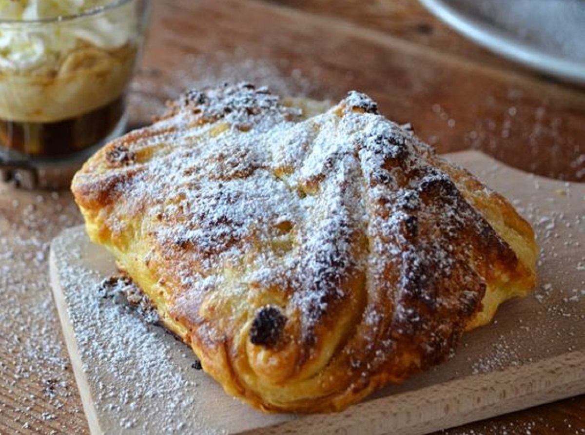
The image puts the golden baked pastry at pixel (x=304, y=242) at a depth of 35.6 centimetres.
The camera is separated from point (x=436, y=343) by 34.6 centimetres.
Point (x=282, y=117) lies at roughly 41.0 centimetres from the camera.
